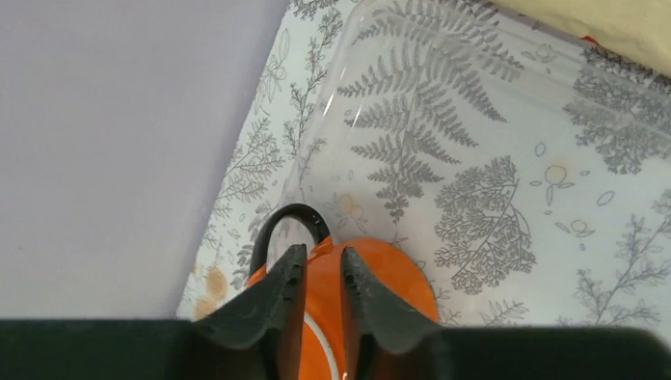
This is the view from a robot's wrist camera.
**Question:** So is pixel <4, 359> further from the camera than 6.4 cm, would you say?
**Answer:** No.

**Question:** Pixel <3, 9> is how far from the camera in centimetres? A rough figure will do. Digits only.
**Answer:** 17

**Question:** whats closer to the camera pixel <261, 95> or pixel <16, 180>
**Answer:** pixel <16, 180>

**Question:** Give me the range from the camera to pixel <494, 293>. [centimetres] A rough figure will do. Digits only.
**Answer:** 22

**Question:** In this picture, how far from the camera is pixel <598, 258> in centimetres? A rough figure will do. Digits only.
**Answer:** 19

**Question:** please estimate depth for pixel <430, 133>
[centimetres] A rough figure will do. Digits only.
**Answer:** 23

